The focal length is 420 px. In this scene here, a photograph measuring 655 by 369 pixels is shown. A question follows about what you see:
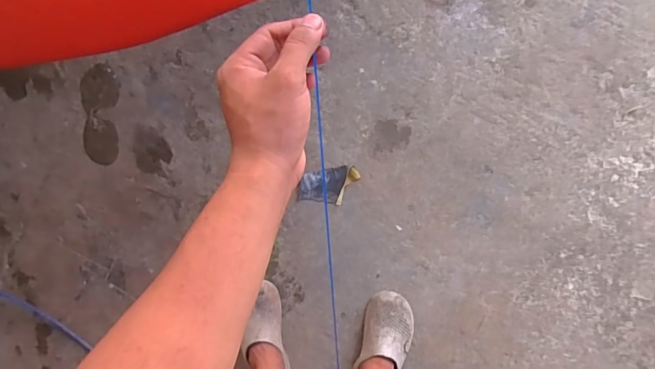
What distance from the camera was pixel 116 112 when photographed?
100.8 centimetres

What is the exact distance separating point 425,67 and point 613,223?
57.1 cm

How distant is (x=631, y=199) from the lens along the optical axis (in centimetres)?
97.9

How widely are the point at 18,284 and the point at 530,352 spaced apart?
1254 mm

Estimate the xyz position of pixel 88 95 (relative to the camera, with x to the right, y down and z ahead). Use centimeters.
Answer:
(-57.3, -21.3, 100.7)

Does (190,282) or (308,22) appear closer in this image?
(190,282)

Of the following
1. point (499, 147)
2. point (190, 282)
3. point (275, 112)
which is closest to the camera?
point (190, 282)

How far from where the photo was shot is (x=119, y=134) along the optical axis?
3.318 feet

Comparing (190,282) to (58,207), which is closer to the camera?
(190,282)

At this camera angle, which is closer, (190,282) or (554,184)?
(190,282)

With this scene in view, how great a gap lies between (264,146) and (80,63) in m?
0.926

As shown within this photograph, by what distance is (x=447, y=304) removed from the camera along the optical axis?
3.331ft

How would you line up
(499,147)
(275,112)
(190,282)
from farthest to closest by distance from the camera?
(499,147) → (275,112) → (190,282)

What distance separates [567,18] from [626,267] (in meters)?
0.595

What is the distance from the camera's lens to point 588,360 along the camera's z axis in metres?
1.013

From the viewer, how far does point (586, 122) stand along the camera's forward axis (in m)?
0.965

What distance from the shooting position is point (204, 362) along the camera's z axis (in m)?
0.257

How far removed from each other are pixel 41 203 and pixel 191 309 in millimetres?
998

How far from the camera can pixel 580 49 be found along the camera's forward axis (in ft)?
3.132

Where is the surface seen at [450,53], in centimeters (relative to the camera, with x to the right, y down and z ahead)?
(28.1, -30.1, 96.5)

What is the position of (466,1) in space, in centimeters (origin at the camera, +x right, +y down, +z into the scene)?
(31.5, -41.4, 95.4)

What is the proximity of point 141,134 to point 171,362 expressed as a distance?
873 millimetres

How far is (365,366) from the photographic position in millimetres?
955
